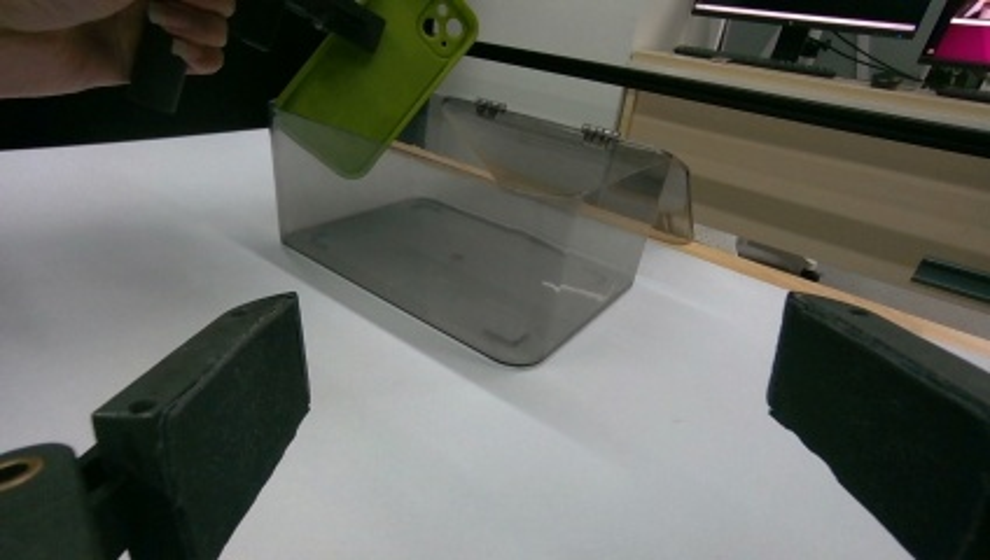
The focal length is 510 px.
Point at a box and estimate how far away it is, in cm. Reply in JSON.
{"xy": [482, 239], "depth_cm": 25.3}
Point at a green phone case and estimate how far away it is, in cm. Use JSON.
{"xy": [356, 94], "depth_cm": 35.1}
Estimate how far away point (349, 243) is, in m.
0.319
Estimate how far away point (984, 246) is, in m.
1.109
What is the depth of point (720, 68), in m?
1.312
